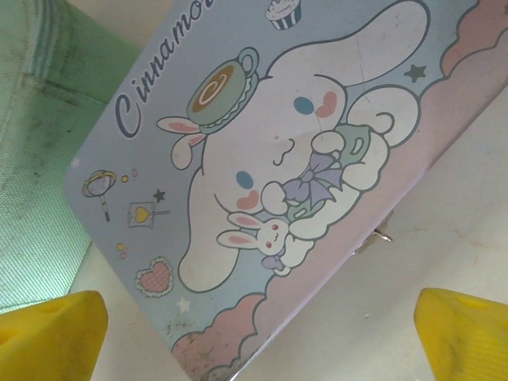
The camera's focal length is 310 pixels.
wrist-cam fingertip alignment to the pastel cartoon box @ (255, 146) (inches) = left 0.1; up 1.4
the pastel cartoon box forward distance from tips along the tool axis (inches) = 1.8
